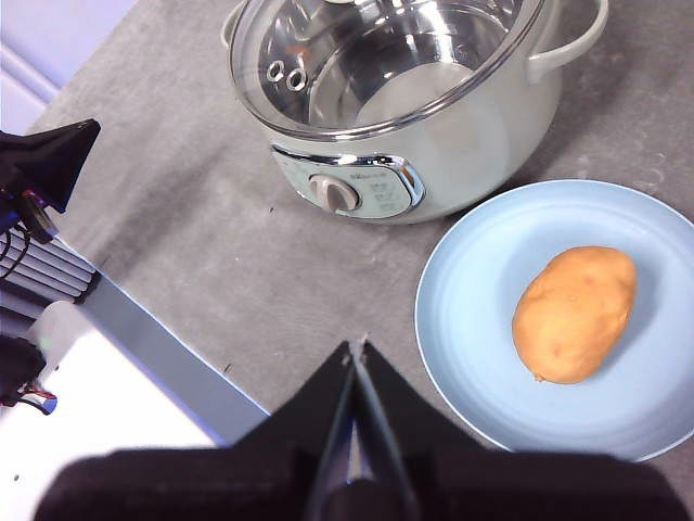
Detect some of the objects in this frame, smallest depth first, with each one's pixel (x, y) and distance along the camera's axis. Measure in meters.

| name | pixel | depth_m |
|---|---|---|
| blue plate | [639, 405] | 0.308 |
| glass pot lid | [317, 70] | 0.452 |
| white electric cooking pot | [375, 111] | 0.471 |

